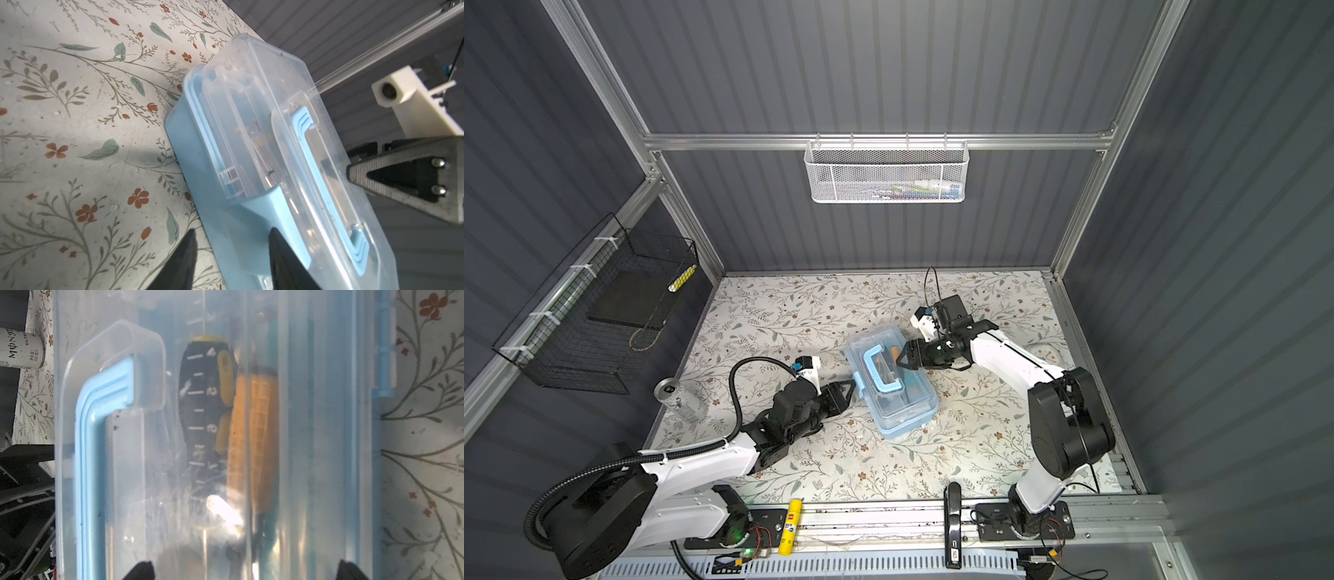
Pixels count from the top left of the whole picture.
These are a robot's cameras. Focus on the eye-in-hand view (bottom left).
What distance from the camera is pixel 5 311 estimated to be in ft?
1.777

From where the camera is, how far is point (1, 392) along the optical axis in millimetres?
592

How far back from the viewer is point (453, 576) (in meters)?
0.146

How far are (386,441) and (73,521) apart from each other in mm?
172

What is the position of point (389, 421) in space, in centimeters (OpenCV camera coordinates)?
(9.5, -0.8, 16.1)

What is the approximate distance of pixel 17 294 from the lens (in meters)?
0.543

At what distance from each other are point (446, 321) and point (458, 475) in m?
0.077

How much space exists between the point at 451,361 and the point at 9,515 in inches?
11.34

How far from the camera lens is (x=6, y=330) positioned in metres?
0.450

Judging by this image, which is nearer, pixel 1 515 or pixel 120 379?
pixel 120 379

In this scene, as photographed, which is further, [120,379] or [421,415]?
[421,415]

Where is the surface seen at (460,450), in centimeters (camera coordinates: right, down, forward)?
(12.1, 0.8, 14.1)

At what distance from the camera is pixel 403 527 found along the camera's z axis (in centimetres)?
16.0

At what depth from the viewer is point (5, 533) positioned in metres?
0.195

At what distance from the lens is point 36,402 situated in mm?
518

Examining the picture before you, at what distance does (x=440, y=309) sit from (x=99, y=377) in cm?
17.5

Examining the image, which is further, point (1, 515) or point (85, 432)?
point (1, 515)

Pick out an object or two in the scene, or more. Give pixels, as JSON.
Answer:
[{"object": "orange-handled screwdriver", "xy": [253, 435]}, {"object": "yellow-black utility knife", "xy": [207, 401]}]
